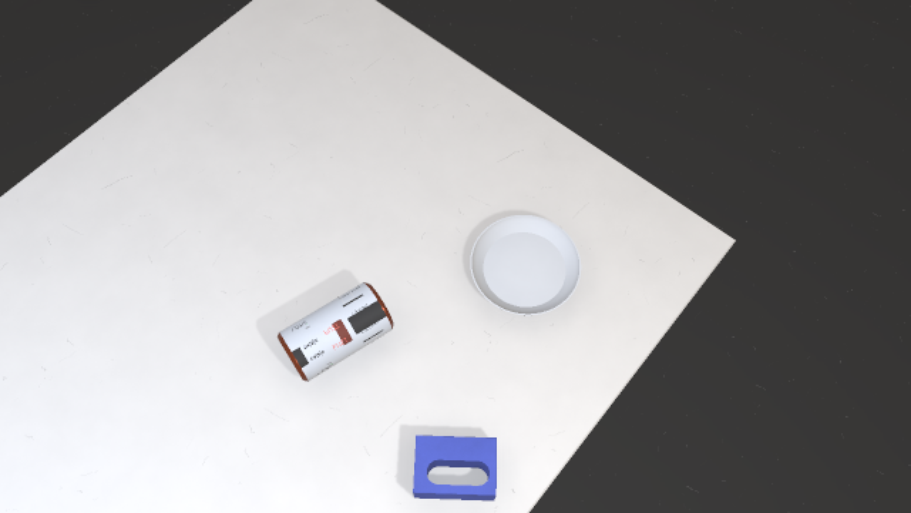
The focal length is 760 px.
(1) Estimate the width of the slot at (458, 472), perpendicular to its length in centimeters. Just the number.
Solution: 2.6
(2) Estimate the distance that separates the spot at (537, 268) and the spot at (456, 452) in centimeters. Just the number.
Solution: 26.0
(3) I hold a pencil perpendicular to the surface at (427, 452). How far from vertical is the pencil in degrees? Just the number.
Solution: 1
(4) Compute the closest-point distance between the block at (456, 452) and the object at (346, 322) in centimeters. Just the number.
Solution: 12.3
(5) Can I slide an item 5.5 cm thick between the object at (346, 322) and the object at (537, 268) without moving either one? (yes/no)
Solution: Yes.
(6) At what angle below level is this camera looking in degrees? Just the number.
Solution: 64
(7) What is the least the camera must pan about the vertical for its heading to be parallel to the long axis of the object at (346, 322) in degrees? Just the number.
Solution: 55
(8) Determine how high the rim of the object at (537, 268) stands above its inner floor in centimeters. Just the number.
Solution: 1.6
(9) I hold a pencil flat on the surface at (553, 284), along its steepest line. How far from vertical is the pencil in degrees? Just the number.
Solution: 89
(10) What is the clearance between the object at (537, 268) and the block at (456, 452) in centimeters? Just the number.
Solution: 15.5
